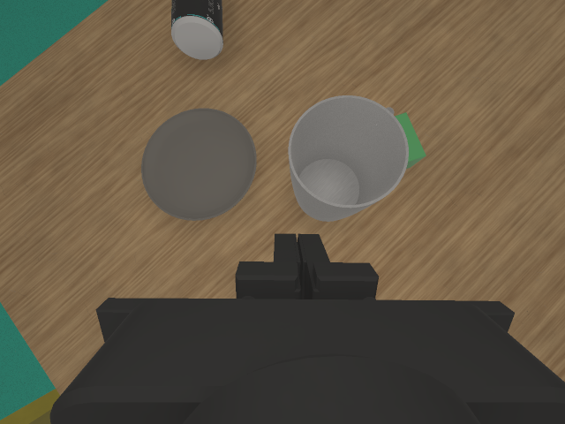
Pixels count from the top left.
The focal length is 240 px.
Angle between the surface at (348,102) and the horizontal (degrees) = 88
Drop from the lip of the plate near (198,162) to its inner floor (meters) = 0.009
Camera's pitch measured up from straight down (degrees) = 10
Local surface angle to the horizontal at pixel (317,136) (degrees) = 88
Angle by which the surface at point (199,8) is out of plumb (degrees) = 63
